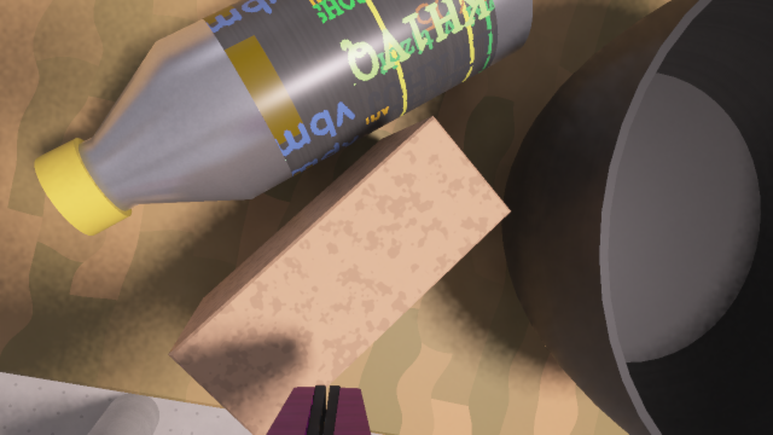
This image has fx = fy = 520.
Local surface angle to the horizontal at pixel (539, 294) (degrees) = 83
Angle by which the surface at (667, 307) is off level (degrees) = 0
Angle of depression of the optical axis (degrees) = 77
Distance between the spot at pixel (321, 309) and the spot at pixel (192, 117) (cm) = 6.7
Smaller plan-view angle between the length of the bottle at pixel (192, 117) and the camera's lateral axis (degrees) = 29
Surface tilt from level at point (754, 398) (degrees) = 77
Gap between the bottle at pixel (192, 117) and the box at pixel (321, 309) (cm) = 0.4
